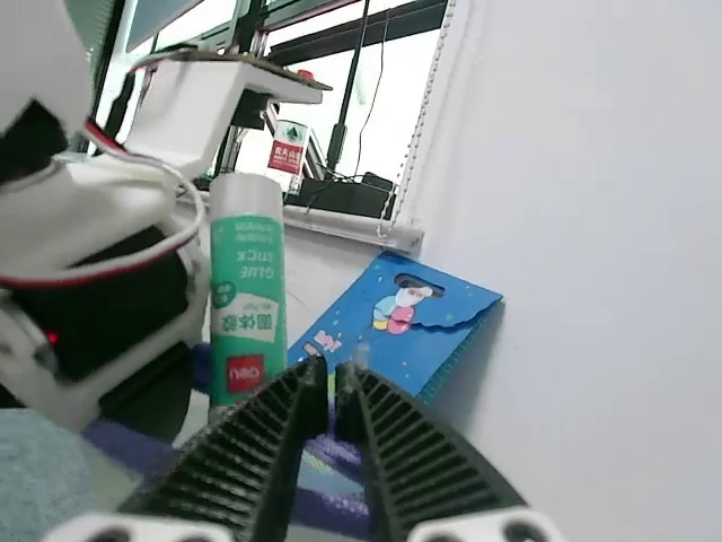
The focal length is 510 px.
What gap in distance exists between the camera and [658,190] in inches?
17.56

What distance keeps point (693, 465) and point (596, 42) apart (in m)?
0.41

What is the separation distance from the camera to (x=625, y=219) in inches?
18.07

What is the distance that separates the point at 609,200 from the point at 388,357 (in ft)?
0.83

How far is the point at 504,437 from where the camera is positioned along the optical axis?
47.8cm

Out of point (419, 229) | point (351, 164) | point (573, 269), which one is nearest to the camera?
point (573, 269)

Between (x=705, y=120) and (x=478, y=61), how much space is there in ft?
0.96

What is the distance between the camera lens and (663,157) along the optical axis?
1.478 ft

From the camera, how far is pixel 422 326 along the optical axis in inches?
20.24

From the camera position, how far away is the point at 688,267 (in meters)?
0.41

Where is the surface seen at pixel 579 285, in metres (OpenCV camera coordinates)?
(0.191, 0.012, 0.472)

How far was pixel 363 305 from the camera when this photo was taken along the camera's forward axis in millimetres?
563

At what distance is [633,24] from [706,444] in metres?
0.39

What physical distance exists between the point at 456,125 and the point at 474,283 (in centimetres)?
22.5

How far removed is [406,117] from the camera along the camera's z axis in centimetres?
105.4

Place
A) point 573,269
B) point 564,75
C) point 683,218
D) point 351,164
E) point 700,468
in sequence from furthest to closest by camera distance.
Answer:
1. point 351,164
2. point 564,75
3. point 573,269
4. point 683,218
5. point 700,468

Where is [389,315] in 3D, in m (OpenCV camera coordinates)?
(0.018, 0.047, 0.539)

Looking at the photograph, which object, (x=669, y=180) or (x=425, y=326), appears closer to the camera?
(x=669, y=180)

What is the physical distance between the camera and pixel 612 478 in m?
0.41

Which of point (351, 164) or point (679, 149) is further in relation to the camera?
point (351, 164)

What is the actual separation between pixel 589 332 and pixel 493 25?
410 millimetres

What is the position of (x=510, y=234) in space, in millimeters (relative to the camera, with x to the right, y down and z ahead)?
(146, -40, 538)

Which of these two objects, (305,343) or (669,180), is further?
(305,343)
